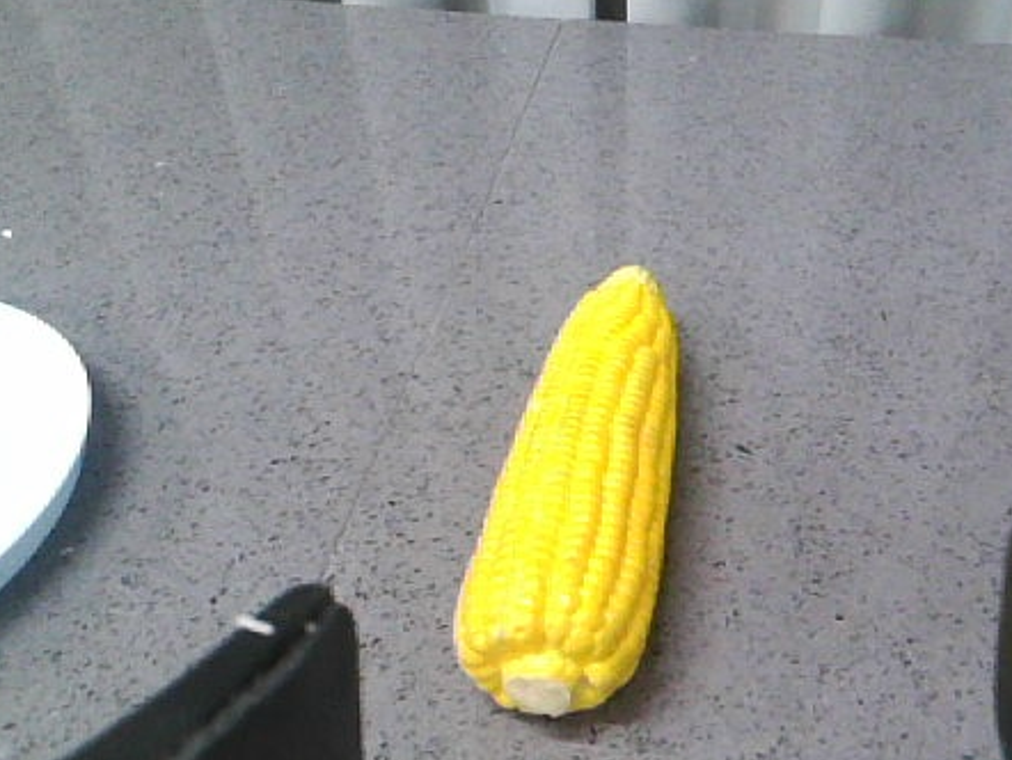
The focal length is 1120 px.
Not the length, the width: how wide is the corn near (557, 603)?
A: 4.8 cm B: 3.1 cm
Answer: A
How far from the plate near (12, 376) is the corn near (557, 603)?
A: 43.6 cm B: 23.2 cm
Answer: B
quick check: the plate near (12, 376) or the corn near (557, 603) closer to cam?
A: the plate B: the corn
Answer: B
